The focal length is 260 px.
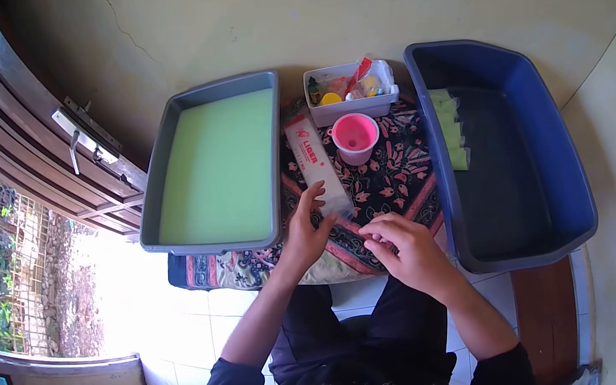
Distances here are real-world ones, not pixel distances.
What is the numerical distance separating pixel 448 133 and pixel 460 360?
1.787 ft

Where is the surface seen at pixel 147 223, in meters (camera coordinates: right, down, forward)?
(-0.333, 0.065, 0.457)

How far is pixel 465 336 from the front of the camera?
300 mm

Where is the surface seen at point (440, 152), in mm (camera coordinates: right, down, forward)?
(212, -64, 373)

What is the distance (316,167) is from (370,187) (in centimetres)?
12.0

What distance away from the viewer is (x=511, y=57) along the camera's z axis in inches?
16.89

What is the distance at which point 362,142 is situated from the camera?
51.4 cm

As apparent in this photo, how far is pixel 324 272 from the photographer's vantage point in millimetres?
481

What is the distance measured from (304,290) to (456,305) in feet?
1.174

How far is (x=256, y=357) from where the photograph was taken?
0.378 meters

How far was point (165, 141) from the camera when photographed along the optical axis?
0.536 m

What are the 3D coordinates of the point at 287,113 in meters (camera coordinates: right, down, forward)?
(-0.053, -0.197, 0.629)

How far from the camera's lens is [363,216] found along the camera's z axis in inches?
19.92

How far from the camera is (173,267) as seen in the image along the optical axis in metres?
0.530

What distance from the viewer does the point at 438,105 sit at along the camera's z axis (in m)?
0.541

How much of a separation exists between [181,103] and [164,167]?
0.545 ft

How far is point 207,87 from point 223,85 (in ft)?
0.152

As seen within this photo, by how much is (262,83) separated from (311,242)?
0.360 m
